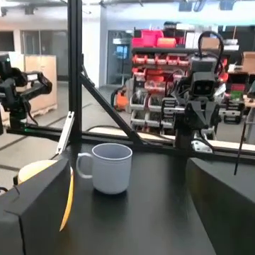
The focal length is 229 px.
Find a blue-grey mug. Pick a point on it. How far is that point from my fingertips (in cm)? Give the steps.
Where the fingertips would meet: pixel (128, 167), depth: about 10.9 cm
Blue-grey mug: pixel (110, 168), depth: about 45.8 cm
Ahead = object depth - fingertip depth = 45.8 - 10.9 = 34.9 cm
Right of the fingertips: about -0.2 cm
Down from the fingertips: about 6.2 cm
Total distance = sqrt(ahead^2 + right^2 + down^2) = sqrt(34.9^2 + (-0.2)^2 + 6.2^2) = 35.4 cm
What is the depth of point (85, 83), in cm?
70.9
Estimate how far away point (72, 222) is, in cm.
40.7
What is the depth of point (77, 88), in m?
0.726
